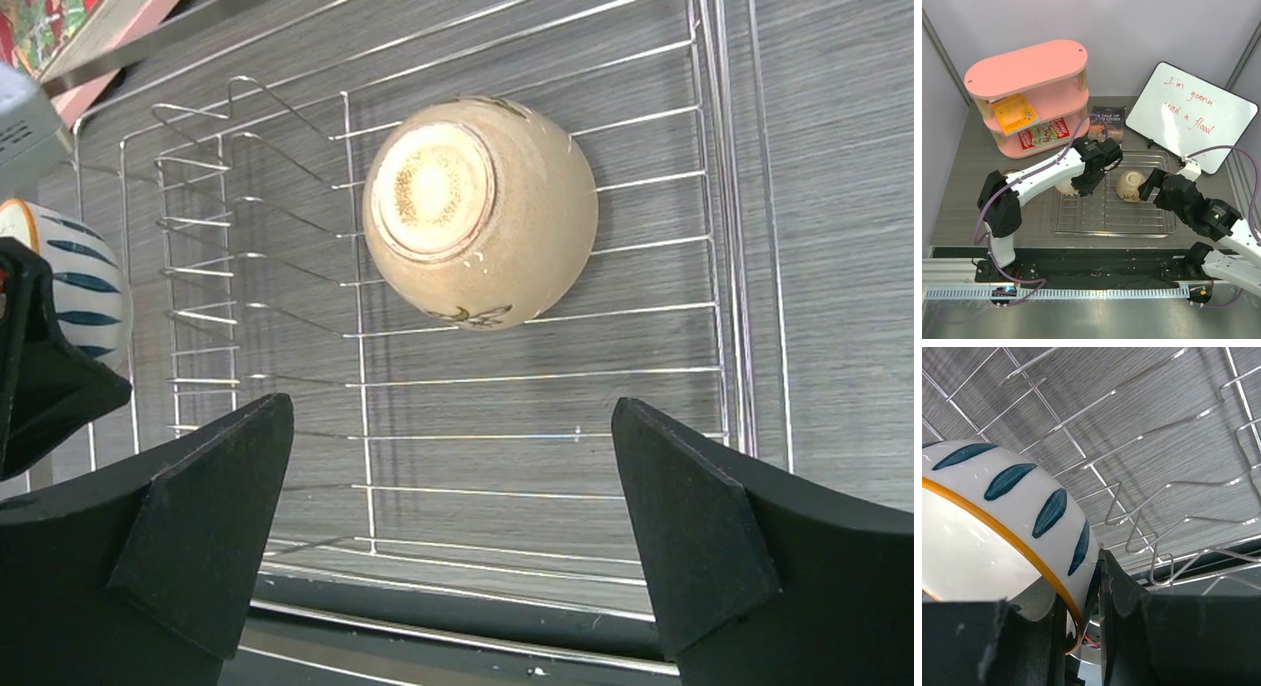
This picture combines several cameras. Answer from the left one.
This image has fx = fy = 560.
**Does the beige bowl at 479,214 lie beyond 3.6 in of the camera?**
Yes

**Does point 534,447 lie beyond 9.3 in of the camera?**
Yes

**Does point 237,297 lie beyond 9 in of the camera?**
Yes

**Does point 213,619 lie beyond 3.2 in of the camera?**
Yes

